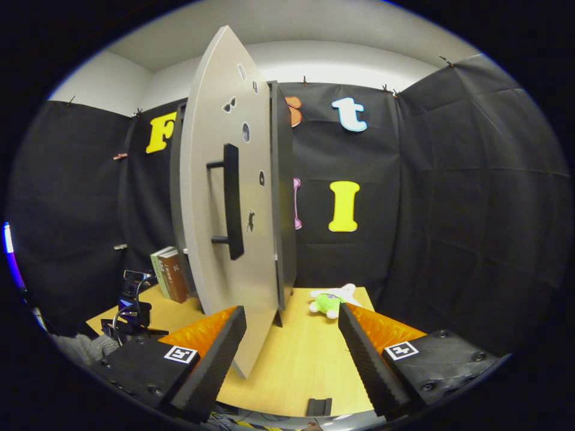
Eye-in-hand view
<question>is the point at (361, 230) nearer to camera compared to the cabinet door at (216, 197)
Yes or no?</question>
<answer>No</answer>
<question>What's the depth to the point at (158, 103)? (Unit: centimeters) Number only.</question>
<answer>86.3</answer>
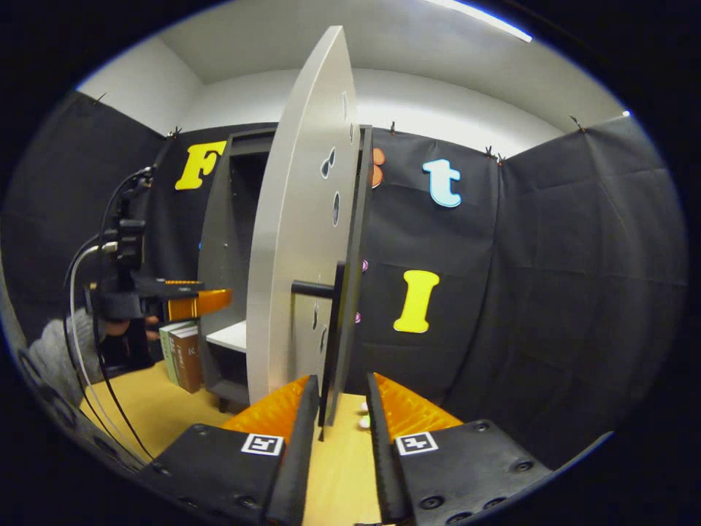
<question>is the door at (295, 241) nearer to camera compared to the point at (259, 385)
Yes or no?</question>
<answer>No</answer>
<question>What's the depth to the point at (434, 321)? (Unit: centimeters) Number only.</question>
<answer>89.4</answer>
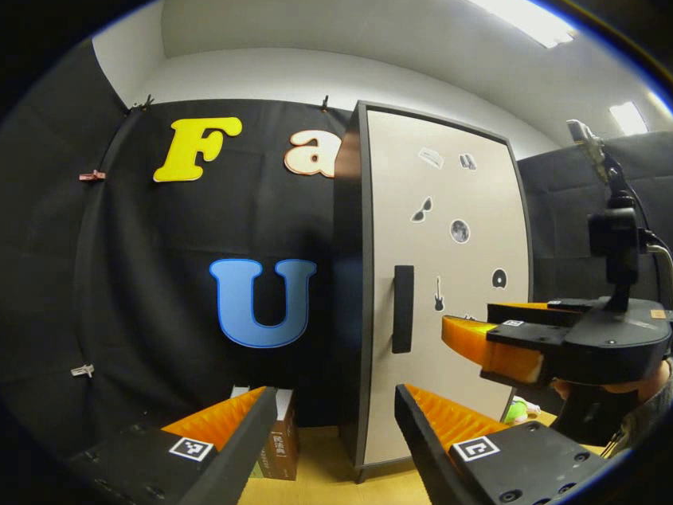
<question>is the point at (152, 112) nearer to camera compared to the point at (389, 377)
Yes or no?</question>
<answer>No</answer>
<question>What's the depth to the black vertical handle at (402, 310)? (Unit: centimeters) Number only.</question>
<answer>35.8</answer>
